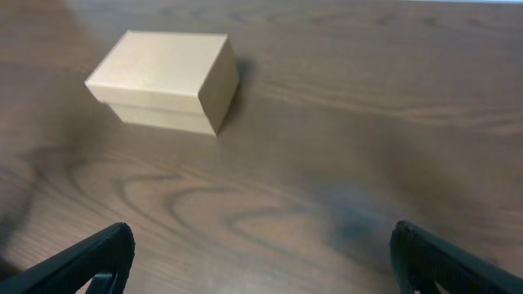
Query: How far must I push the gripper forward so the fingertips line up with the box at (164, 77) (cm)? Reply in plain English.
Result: Counting only the direction the gripper points, the box is ahead of the jaw tips by 31.7 cm.
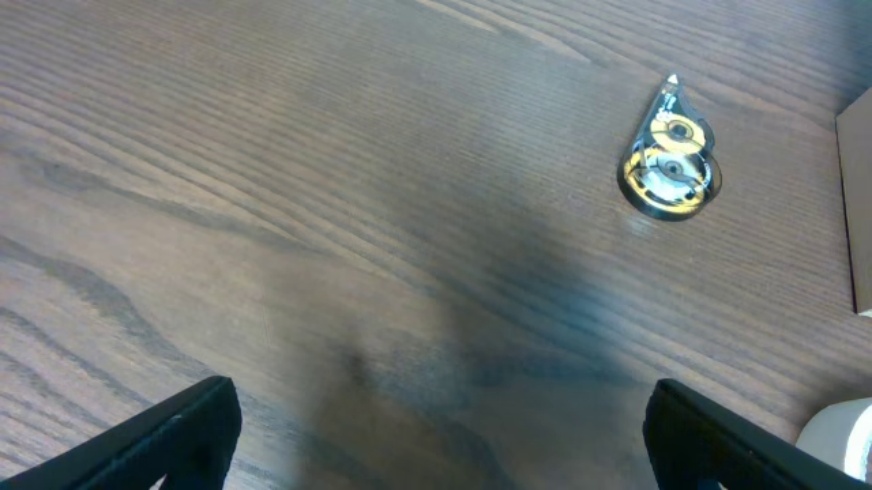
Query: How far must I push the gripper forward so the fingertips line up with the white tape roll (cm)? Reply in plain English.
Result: Counting only the direction the gripper points, the white tape roll is ahead of the jaw tips by 3.8 cm.
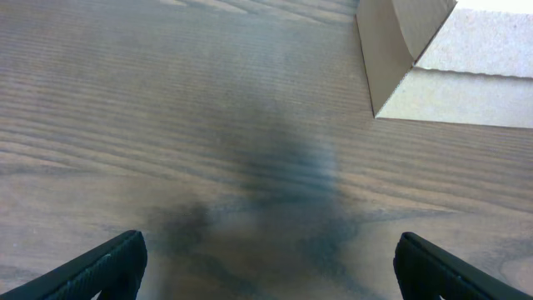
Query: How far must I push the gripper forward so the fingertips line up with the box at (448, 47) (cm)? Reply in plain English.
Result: Counting only the direction the gripper points, the box is ahead of the jaw tips by 9.0 cm.
